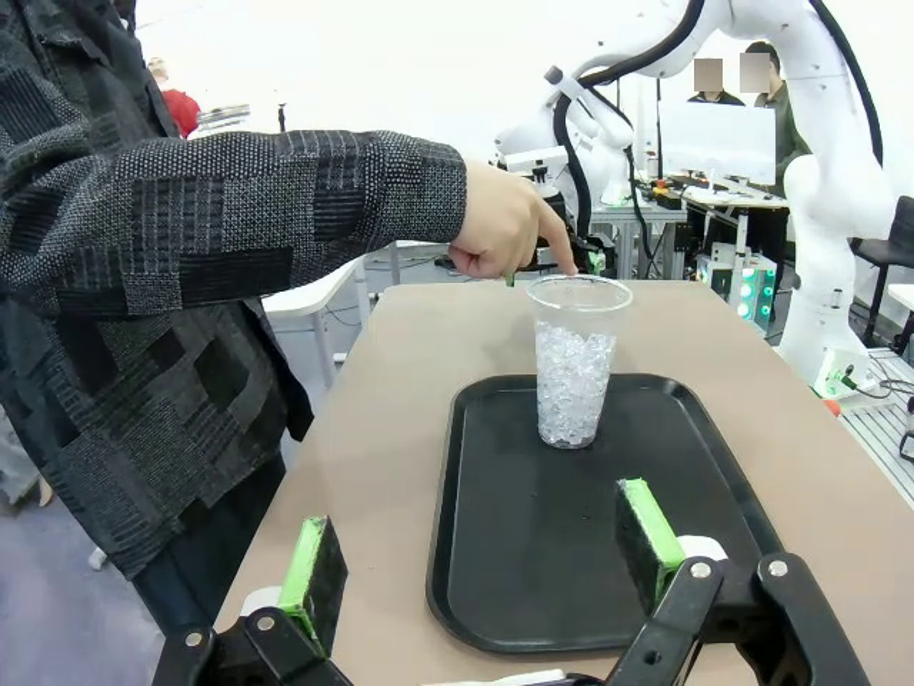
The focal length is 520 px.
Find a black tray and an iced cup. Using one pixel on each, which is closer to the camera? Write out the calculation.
Black tray: at (529, 578), depth ≈ 34.3 cm
Iced cup: at (579, 310), depth ≈ 39.6 cm
Comparison: 34.3 < 39.6
Closer: black tray
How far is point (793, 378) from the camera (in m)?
0.56
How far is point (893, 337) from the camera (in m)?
2.19
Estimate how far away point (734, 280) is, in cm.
235.1
